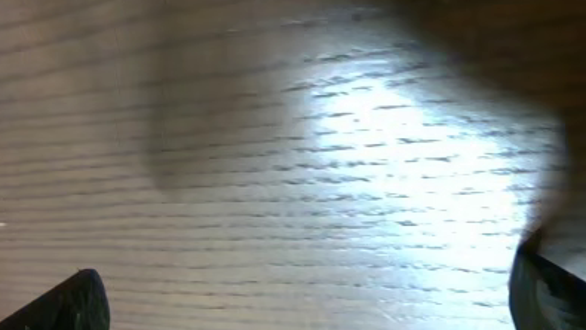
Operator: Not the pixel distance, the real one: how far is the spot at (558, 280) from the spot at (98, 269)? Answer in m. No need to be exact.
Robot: 0.11 metres.
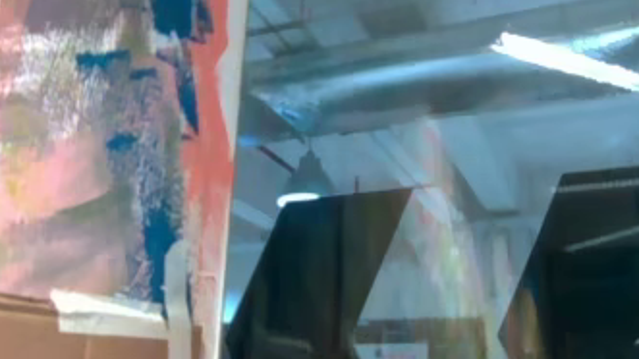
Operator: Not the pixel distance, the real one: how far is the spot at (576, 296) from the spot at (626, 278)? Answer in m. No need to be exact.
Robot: 0.06 metres.
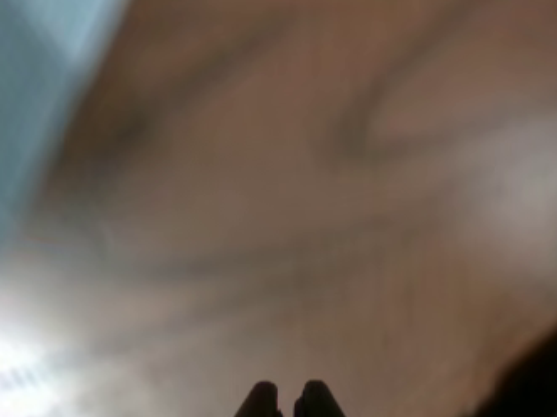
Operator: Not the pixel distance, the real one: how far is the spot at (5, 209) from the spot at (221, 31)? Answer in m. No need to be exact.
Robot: 0.07 metres.
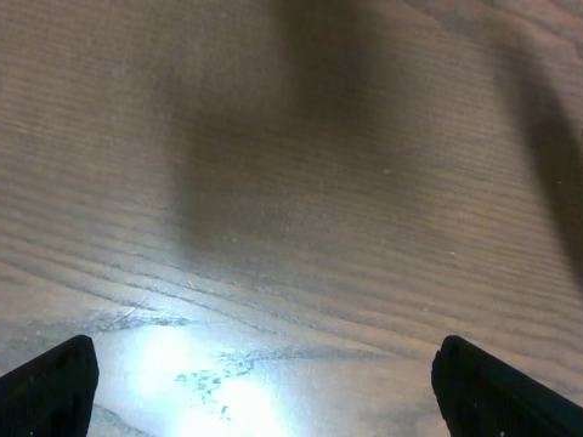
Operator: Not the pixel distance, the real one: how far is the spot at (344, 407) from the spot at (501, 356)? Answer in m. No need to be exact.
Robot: 0.09 metres.
